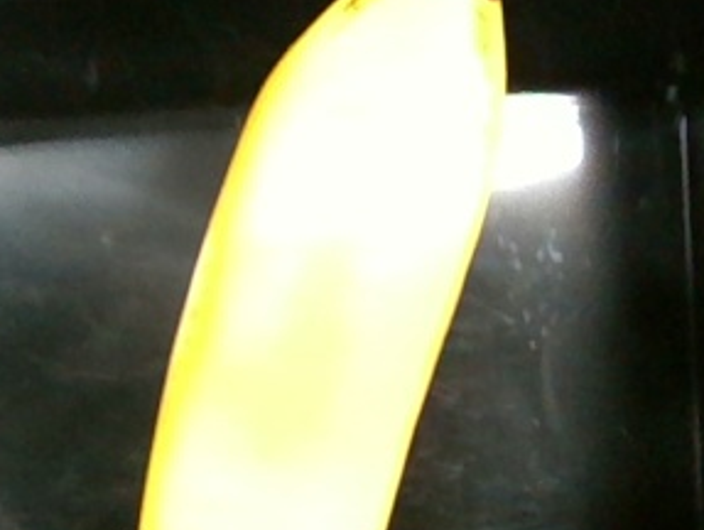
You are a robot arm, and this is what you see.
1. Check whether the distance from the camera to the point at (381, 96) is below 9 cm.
no
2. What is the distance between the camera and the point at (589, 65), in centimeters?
22.5 cm
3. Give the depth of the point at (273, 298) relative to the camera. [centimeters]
12.2 cm
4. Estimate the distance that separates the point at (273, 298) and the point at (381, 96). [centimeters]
2.9 cm
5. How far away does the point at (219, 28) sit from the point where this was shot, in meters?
0.177 m
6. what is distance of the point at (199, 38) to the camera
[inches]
7.1 in
